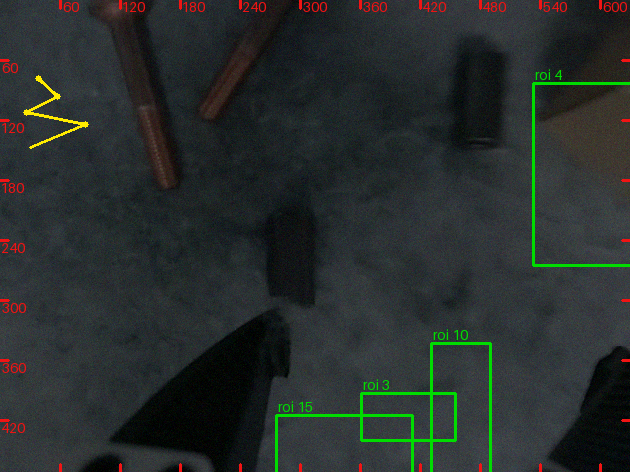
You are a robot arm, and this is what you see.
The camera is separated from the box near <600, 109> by 152 mm.
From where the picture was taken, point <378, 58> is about 174 mm away.
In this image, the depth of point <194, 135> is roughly 167 mm.
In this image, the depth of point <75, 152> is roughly 163 mm.
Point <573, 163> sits 182 mm from the camera.
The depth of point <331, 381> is 172 mm.
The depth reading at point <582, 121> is 165 mm.
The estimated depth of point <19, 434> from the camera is 161 mm.
